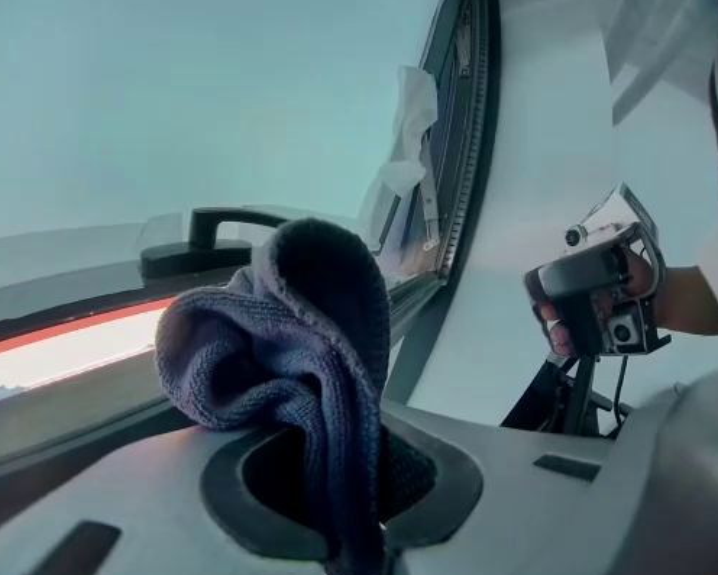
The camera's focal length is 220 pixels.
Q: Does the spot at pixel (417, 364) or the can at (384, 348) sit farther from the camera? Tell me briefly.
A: I don't see any can in this image.
